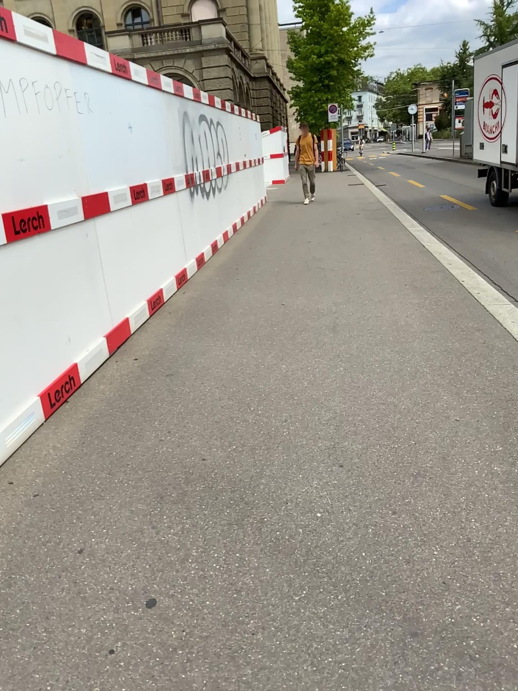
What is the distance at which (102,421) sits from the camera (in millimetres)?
3129

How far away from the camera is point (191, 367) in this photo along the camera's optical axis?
3832mm

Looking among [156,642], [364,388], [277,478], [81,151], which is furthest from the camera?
[81,151]

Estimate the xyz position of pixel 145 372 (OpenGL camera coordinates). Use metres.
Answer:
(-0.76, -0.19, -3.79)

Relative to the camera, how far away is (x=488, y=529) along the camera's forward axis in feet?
6.93

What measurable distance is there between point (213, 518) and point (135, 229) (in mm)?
3283

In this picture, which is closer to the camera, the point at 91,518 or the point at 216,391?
the point at 91,518

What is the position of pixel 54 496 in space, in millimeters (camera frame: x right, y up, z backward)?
(-880, -654, -2447)

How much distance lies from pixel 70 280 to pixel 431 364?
2.36 m

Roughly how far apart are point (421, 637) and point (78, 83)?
12.4 ft

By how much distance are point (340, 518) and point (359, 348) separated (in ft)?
6.31

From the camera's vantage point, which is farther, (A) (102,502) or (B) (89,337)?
(B) (89,337)

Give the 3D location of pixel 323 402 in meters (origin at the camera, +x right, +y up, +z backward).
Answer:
(0.36, -0.33, -3.20)

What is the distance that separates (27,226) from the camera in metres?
3.14

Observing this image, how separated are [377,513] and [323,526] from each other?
23cm

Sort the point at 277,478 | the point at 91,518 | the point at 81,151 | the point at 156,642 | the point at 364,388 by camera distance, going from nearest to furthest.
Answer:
the point at 156,642 → the point at 91,518 → the point at 277,478 → the point at 364,388 → the point at 81,151

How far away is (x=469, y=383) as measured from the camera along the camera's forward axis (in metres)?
3.34

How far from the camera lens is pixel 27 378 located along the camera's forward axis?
311cm

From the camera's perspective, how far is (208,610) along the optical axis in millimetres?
1807

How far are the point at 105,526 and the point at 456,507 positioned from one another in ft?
4.51

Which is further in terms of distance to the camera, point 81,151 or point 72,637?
point 81,151

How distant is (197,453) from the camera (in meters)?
2.74

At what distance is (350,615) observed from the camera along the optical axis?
176 centimetres
